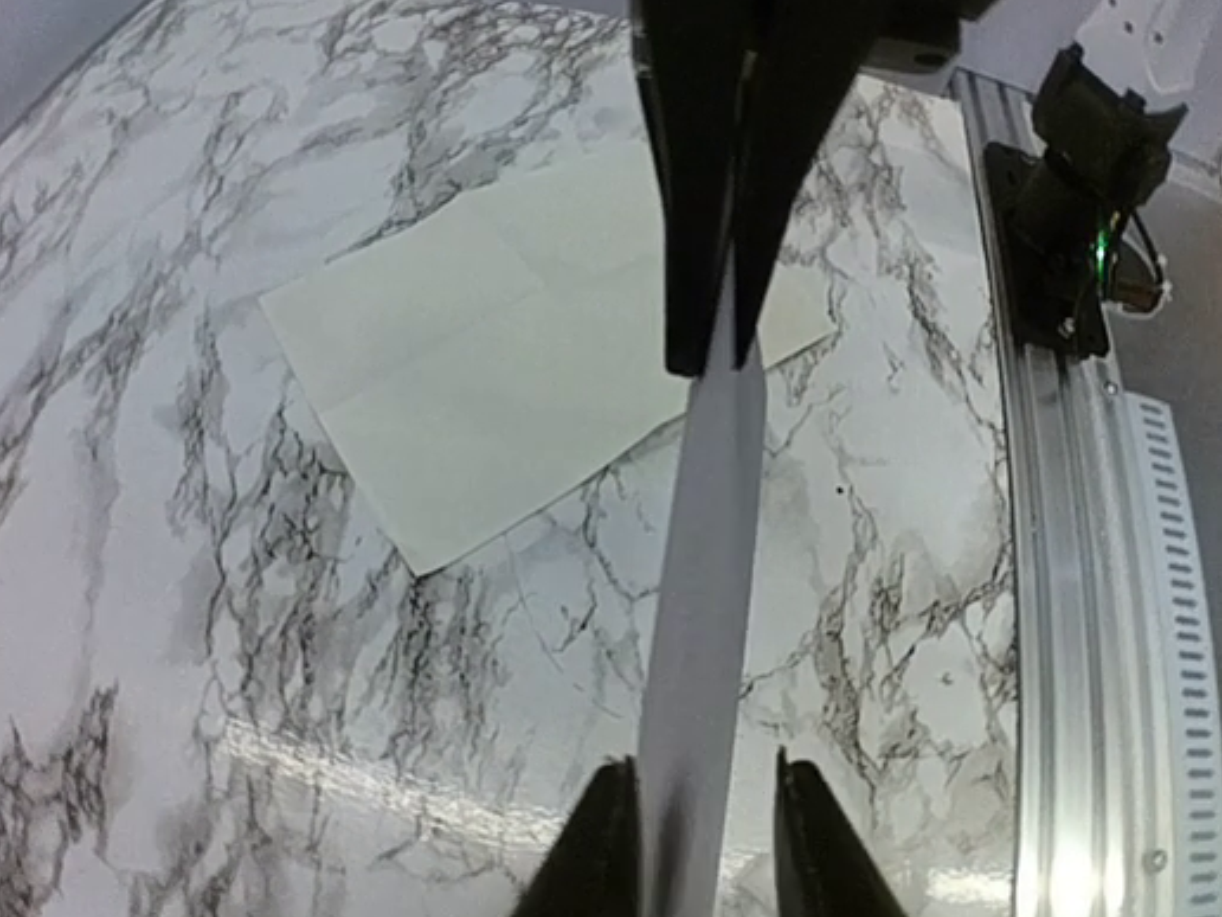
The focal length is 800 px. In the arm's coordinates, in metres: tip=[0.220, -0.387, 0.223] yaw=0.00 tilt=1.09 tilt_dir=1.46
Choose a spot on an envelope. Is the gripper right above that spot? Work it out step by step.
Envelope: pixel (479, 354)
Going straight down, the gripper lands at: (604, 864)
Offset right in the image ≈ -0.072 m
Offset up in the image ≈ 0.229 m
Image right, in the arm's axes = (cos(yaw), sin(yaw)) = (cos(0.00), sin(0.00)) = (1.000, 0.000)
Image up, in the arm's axes = (-sin(yaw), cos(yaw)) = (0.000, 1.000)
Move = offset right * image right + offset up * image up = -0.072 * (1.000, 0.000) + 0.229 * (0.000, 1.000) = (-0.072, 0.229) m
Goal = tip + move = (0.220, -0.387) + (-0.072, 0.229) = (0.148, -0.158) m
Distance to move = sqrt((-0.072)^2 + 0.229^2) = 0.240 m
Lined up (within 0.02 m)? 0.240 >= 0.02, so no
